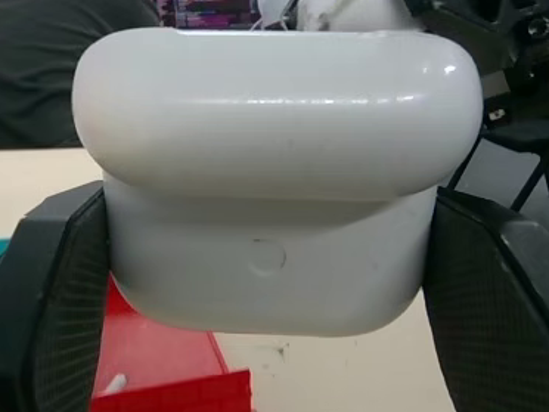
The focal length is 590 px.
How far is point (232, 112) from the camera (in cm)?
7.6
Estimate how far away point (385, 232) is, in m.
0.09
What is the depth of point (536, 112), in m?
0.15
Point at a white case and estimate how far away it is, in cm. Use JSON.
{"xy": [276, 126], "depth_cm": 7.5}
